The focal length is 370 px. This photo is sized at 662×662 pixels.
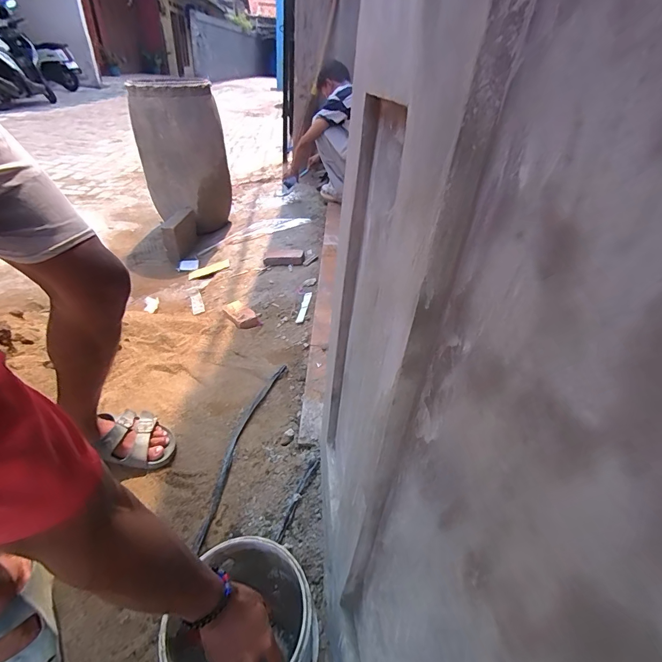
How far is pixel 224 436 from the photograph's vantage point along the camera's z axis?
0.840 meters

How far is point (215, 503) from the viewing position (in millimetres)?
723

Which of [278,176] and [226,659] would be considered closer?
[226,659]

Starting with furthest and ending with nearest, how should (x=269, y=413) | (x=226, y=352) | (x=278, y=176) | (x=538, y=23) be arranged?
1. (x=278, y=176)
2. (x=226, y=352)
3. (x=269, y=413)
4. (x=538, y=23)

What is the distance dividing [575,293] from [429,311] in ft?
0.350

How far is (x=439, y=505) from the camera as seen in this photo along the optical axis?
230 millimetres

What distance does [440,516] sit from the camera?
22.8cm

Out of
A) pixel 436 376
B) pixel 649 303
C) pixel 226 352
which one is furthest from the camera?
pixel 226 352

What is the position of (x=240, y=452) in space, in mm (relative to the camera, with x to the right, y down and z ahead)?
(-201, 270, 817)

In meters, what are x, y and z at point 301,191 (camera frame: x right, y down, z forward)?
(-0.189, -0.902, 2.370)

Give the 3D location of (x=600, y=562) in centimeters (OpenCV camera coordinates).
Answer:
(8.2, 7.1, 11.2)

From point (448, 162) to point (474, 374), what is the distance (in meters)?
0.108

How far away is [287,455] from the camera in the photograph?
0.831 meters

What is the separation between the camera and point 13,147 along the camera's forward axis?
1.488 ft

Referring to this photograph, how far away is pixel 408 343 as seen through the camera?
24.4 centimetres

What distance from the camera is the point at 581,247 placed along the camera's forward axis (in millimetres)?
120

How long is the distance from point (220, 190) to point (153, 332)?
3.580 feet

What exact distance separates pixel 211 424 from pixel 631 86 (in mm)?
888

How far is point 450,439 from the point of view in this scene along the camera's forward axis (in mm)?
215

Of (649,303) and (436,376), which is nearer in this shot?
(649,303)

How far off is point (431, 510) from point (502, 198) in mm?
196

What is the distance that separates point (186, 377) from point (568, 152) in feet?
3.295

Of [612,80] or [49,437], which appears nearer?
[612,80]
